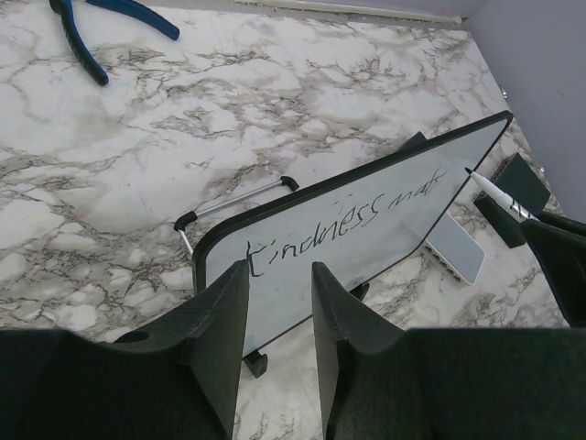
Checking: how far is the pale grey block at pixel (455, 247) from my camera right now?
Approximately 0.499 meters
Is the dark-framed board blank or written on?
Written on
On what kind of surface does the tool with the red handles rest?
Its handles are blue; it rests on a marble-patterned surface.
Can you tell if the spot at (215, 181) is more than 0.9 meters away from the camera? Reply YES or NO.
NO
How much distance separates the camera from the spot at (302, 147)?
Approximately 0.467 meters
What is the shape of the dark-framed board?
Rectangular with rounded corners
